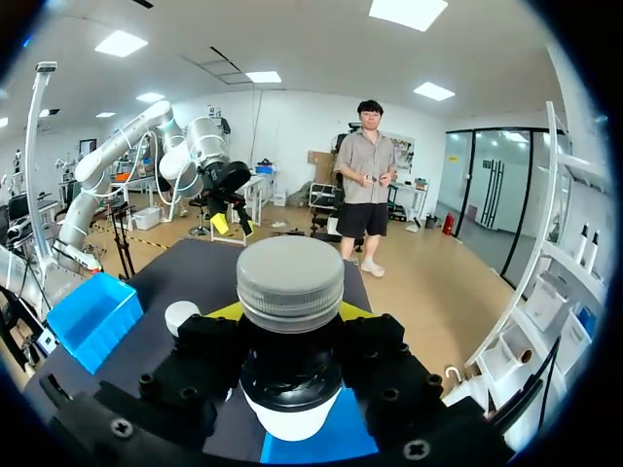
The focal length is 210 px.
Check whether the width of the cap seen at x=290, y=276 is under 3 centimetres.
nope
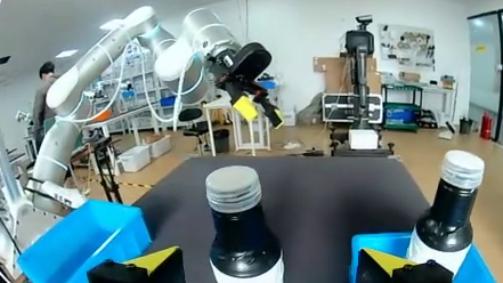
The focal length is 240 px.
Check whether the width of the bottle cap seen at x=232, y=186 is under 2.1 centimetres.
nope
